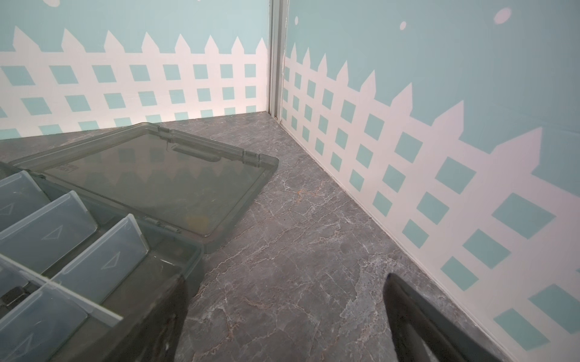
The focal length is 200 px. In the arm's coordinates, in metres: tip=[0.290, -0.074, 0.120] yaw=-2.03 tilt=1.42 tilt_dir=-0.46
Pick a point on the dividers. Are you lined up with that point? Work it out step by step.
Dividers: at (103, 260)
Where the gripper would land, going straight down: below the picture
Offset right in the picture: about -0.148 m
Offset up in the picture: about 0.053 m
Picture right, in the arm's axes = (cos(yaw), sin(yaw)) = (cos(-2.03), sin(-2.03)) = (-0.443, -0.896)
Picture up, in the arm's axes = (-sin(yaw), cos(yaw)) = (0.896, -0.443)
Move = offset right * picture right + offset up * picture up = -0.148 * (-0.443, -0.896) + 0.053 * (0.896, -0.443) = (0.113, 0.109) m
Target = tip + move = (0.290, -0.074) + (0.113, 0.109) = (0.403, 0.035) m
Length of the move = sqrt(0.113^2 + 0.109^2) = 0.157 m
Lined up (within 0.02 m)? 0.157 >= 0.02, so no
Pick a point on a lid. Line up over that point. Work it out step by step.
Lid: at (157, 182)
Where the gripper would land, going straight down: below the picture
Offset right in the picture: about -0.182 m
Offset up in the picture: about 0.195 m
Picture right, in the arm's axes = (cos(yaw), sin(yaw)) = (cos(-2.03), sin(-2.03)) = (-0.443, -0.896)
Picture up, in the arm's axes = (-sin(yaw), cos(yaw)) = (0.896, -0.443)
Move = offset right * picture right + offset up * picture up = -0.182 * (-0.443, -0.896) + 0.195 * (0.896, -0.443) = (0.255, 0.077) m
Target = tip + move = (0.290, -0.074) + (0.255, 0.077) = (0.545, 0.003) m
Length of the move = sqrt(0.255^2 + 0.077^2) = 0.266 m
Lined up before the move (within 0.02 m)? 0.266 >= 0.02, so no
